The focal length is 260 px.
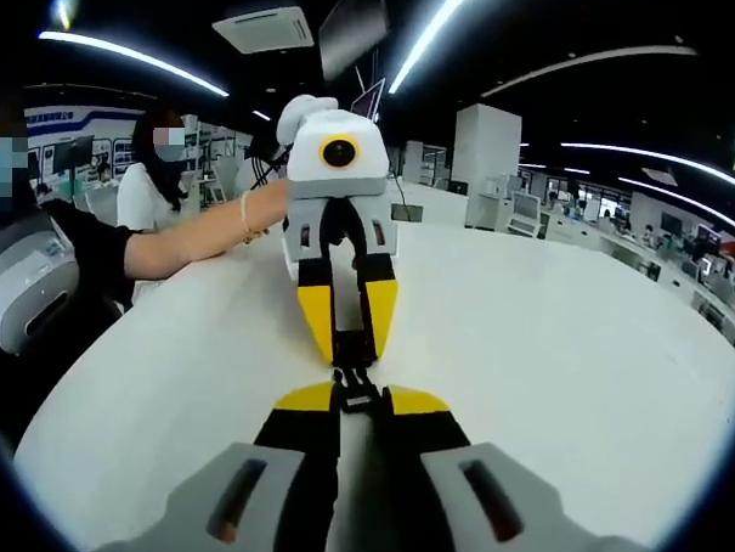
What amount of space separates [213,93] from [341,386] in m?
5.404

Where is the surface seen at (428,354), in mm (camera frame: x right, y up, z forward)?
(44, -57, 177)

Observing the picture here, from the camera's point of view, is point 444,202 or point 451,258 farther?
point 444,202

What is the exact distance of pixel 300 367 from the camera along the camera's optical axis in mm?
153

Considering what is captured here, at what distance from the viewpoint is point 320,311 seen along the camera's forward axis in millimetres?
160

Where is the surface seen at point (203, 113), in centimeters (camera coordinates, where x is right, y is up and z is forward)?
(-329.9, 327.2, 358.1)

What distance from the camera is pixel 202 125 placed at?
3713 millimetres

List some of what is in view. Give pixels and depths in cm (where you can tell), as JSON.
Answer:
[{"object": "seated person", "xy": [148, 180]}, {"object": "buckle", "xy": [357, 384], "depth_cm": 13.9}]

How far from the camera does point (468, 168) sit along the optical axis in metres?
4.539

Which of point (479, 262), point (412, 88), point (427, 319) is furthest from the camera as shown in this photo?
point (412, 88)

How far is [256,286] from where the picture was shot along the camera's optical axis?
249mm

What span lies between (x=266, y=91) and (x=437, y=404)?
18.594ft

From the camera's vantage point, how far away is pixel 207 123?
3.821 metres

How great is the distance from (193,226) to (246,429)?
281 mm

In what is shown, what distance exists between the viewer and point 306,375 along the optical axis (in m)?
0.148

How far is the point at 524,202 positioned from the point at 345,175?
3596mm

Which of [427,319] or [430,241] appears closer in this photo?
[427,319]

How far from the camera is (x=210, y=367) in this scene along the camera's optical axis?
13.7cm
